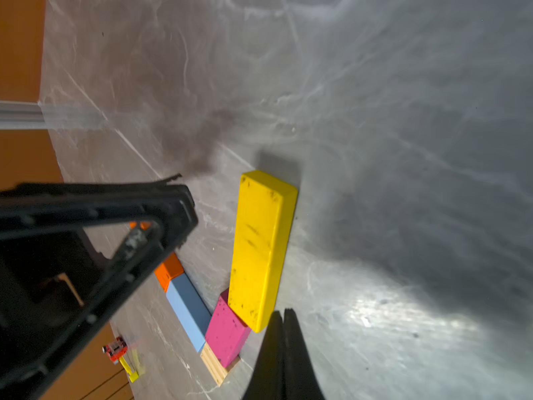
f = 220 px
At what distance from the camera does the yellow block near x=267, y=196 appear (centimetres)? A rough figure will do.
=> 11 cm
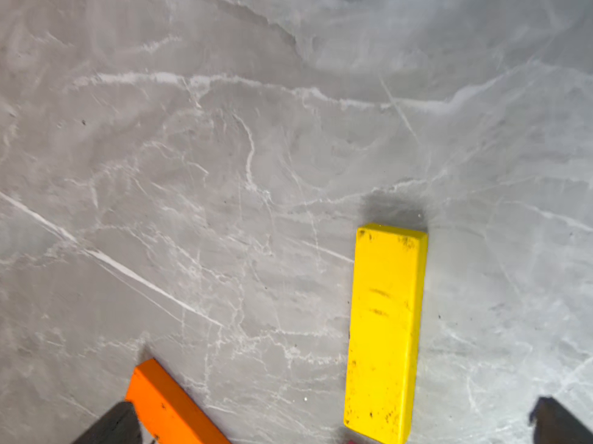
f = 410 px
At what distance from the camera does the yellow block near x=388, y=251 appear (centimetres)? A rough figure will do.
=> 18 cm
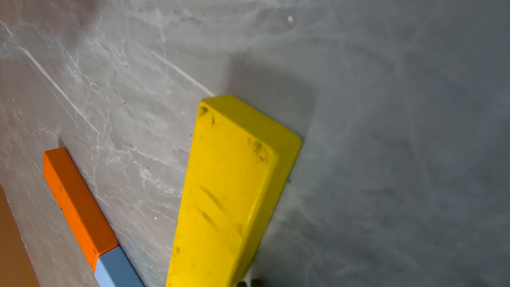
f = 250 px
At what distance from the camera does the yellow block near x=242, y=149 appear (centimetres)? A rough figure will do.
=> 7 cm
